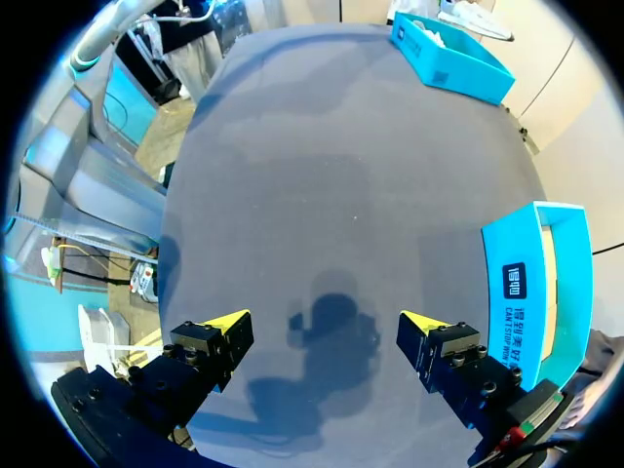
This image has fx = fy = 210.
Input: Need depth of the point at (461, 297) from the camera. No need to be exact.
Output: ~28 centimetres.
Input: Need depth of the point at (236, 243) from the camera. No need to be exact.
Output: ~32 centimetres.
Input: Need depth of the point at (450, 281) from the camera. No need to be exact.
Output: ~29 centimetres.
Input: Need depth of the point at (296, 202) from the camera. No need to be exact.
Output: ~33 centimetres.
Input: Need depth of the point at (413, 271) from the camera. No need to be exact.
Output: ~30 centimetres.
Input: Need depth of the point at (177, 158) from the camera. No need to be exact.
Output: ~38 centimetres.
